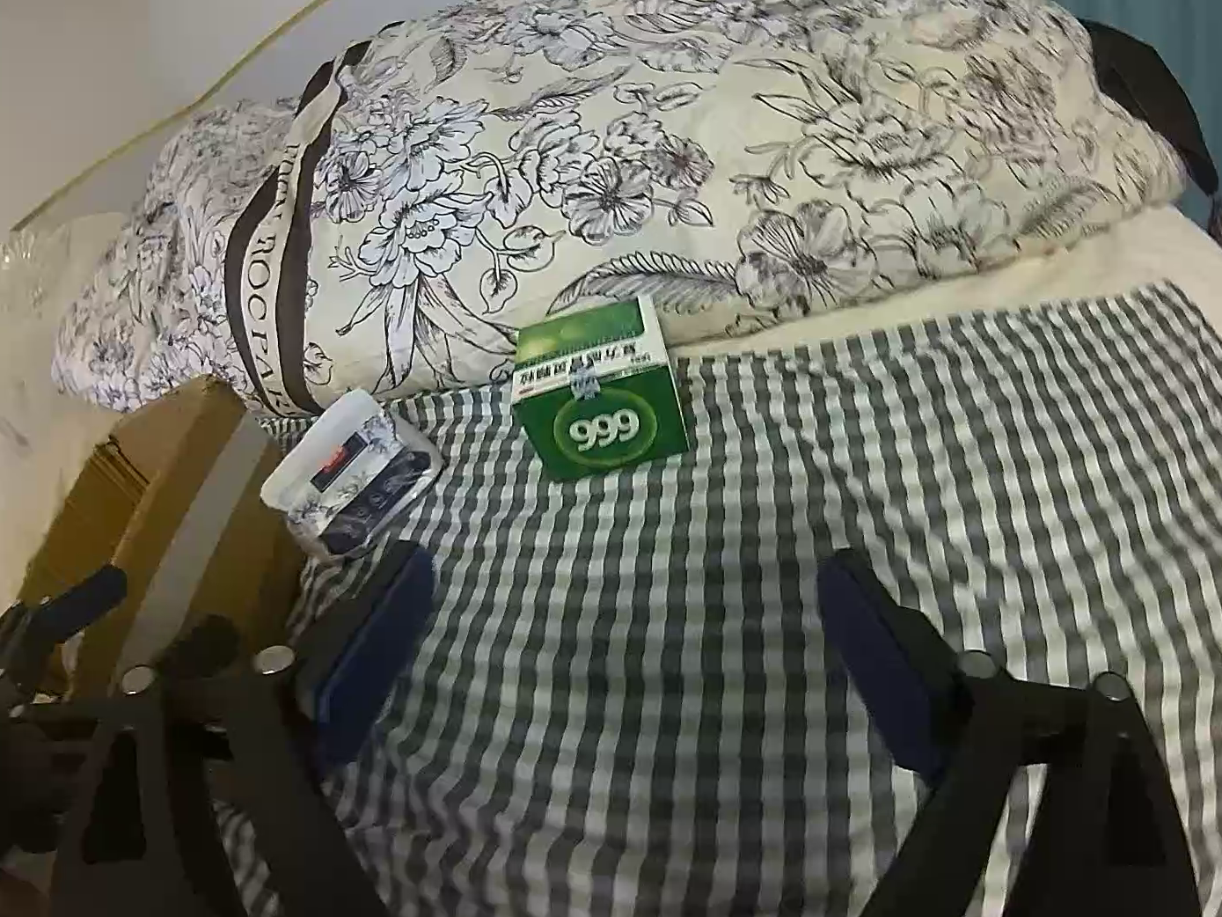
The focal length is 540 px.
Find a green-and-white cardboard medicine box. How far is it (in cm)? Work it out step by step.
Location: (596, 403)
Opposite edges: (513, 411), (671, 371)
Span in the image = sqrt((671 - 513)^2 + (411 - 371)^2) = 163 px
True span: about 8.9 cm
Depth = focal length * true span / span in the image = 540 * 8.9 / 163 = 29.5 cm
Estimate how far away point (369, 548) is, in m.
0.334
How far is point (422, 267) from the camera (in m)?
0.406
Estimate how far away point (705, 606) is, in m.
0.245
